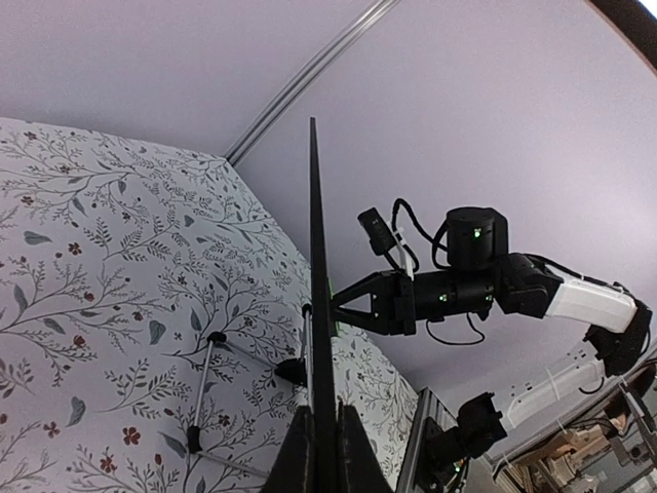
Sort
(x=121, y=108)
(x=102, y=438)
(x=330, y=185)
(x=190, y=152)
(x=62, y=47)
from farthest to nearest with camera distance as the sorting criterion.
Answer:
(x=330, y=185) → (x=190, y=152) → (x=121, y=108) → (x=62, y=47) → (x=102, y=438)

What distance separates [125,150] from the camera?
1.626ft

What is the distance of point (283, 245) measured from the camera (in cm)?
71.3

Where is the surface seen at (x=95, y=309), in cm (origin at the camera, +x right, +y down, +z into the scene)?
(-22.0, 6.5, 28.2)

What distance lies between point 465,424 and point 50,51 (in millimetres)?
826

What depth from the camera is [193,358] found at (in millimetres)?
341

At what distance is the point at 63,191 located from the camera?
1.103ft

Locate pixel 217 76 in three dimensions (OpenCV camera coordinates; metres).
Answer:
(-0.205, -0.312, 0.590)

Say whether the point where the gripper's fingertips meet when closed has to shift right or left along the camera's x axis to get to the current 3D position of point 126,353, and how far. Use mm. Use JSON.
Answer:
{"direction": "left", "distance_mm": 186}

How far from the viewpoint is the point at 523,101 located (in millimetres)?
620

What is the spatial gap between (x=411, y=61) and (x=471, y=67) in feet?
0.448

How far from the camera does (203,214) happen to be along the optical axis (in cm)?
55.9

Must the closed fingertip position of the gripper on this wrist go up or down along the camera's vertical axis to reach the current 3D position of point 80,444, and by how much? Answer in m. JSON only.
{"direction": "down", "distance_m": 0.099}

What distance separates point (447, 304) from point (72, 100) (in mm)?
588

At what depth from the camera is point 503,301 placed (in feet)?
1.223

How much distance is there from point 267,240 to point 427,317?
0.373 m

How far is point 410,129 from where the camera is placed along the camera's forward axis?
27.98 inches

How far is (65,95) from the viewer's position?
1.243ft

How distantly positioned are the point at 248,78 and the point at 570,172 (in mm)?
697

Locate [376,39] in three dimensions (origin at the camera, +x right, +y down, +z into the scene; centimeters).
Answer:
(11.9, -47.3, 72.1)

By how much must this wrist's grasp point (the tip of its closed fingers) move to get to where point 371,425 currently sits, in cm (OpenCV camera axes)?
(7.0, 23.0, 39.1)

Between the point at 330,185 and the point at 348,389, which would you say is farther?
the point at 330,185

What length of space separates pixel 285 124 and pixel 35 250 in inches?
25.53

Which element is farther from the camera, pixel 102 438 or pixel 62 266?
pixel 62 266

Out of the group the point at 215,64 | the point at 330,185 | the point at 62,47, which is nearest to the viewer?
the point at 62,47

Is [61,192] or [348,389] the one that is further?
[348,389]

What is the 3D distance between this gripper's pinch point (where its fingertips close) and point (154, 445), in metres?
0.235
